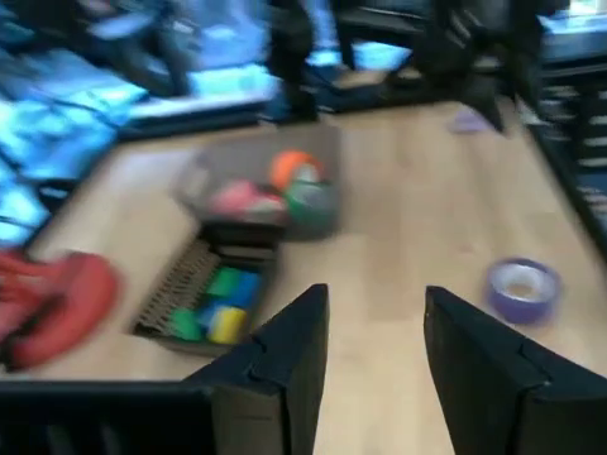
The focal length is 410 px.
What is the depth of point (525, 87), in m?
0.40
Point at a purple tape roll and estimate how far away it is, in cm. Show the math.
Location: (522, 290)
Opposite edges: (520, 324), (525, 260)
Span in pixels = √((525 - 520)² + (324 - 260)²) = 64 px
Physical span ≈ 6.3 cm
Depth = focal length · physical span / span in pixels = 410 · 6.3 / 64 = 40.4 cm
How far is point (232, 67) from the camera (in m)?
3.15
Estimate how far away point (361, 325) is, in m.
0.40
